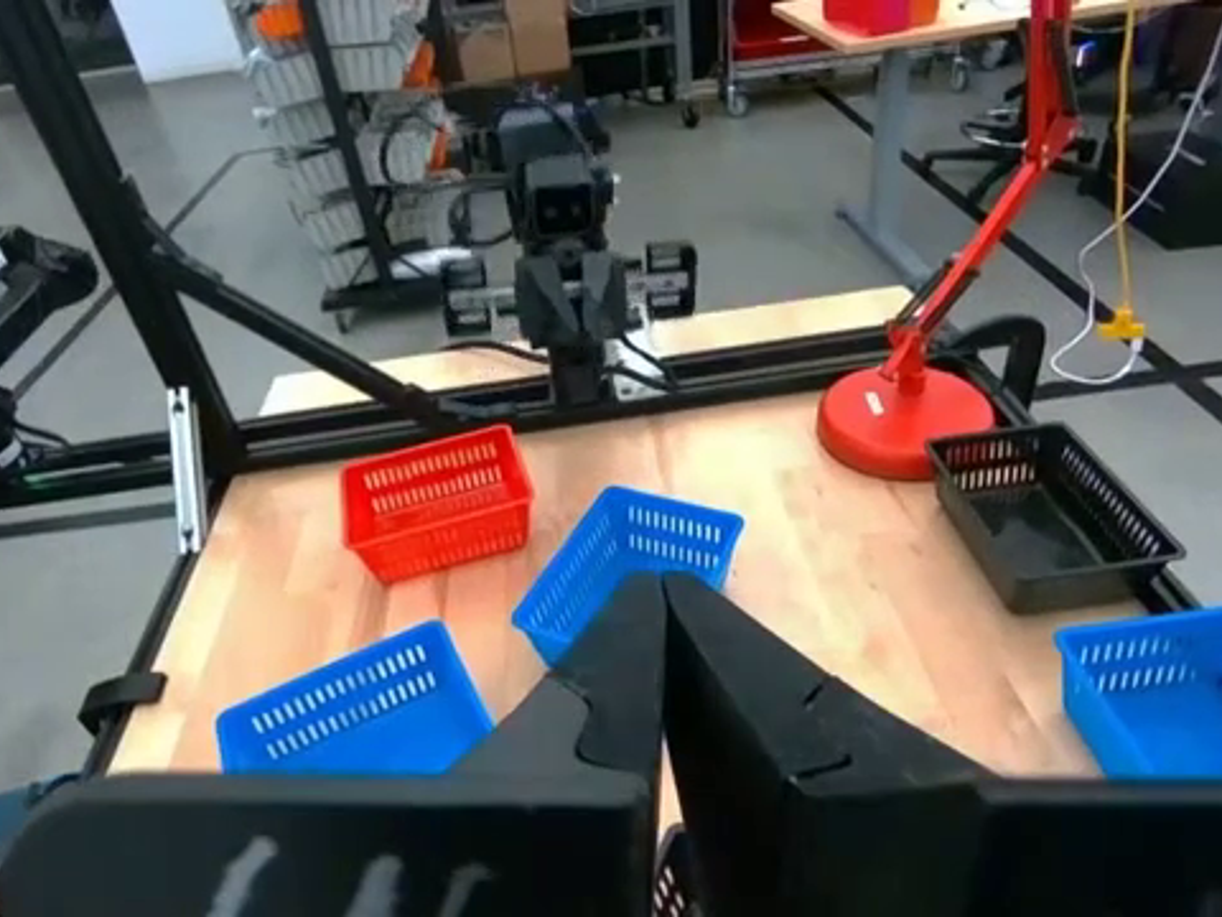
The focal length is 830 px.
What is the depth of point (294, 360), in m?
2.481
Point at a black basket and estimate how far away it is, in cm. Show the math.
Location: (1067, 538)
Edges: (992, 431), (1110, 600)
Size in the image = sqrt((1110 - 992)**2 + (600 - 431)**2) = 206 px
Physical size ~ 15.2 cm
Distance = focal length * physical size / size in the image = 830 * 15.2 / 206 = 61.2 cm
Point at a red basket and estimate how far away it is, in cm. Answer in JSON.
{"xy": [434, 497], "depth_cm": 73.2}
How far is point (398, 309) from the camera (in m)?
2.786
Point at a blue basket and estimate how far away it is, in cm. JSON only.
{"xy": [1192, 699], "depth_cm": 49.2}
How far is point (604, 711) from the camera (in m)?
0.067
